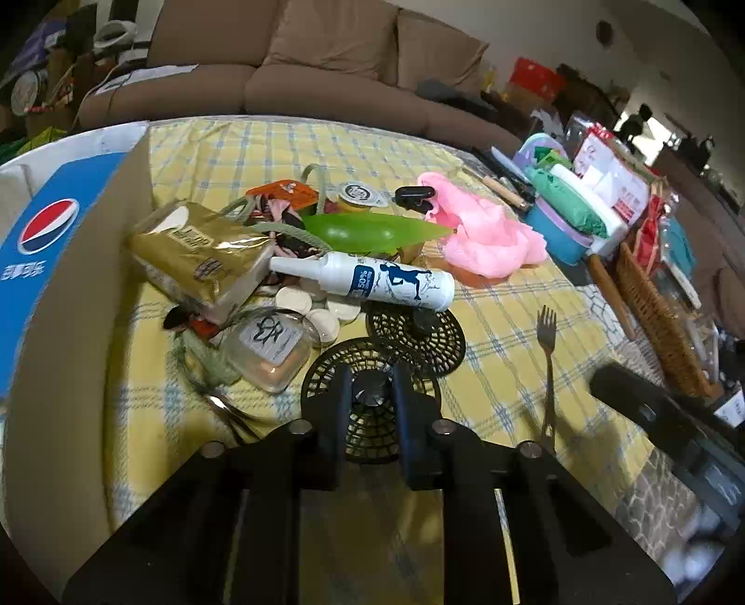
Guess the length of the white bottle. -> Estimated 105 mm.
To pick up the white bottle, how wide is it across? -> Probably around 22 mm.
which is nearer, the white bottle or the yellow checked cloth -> The yellow checked cloth, it seems.
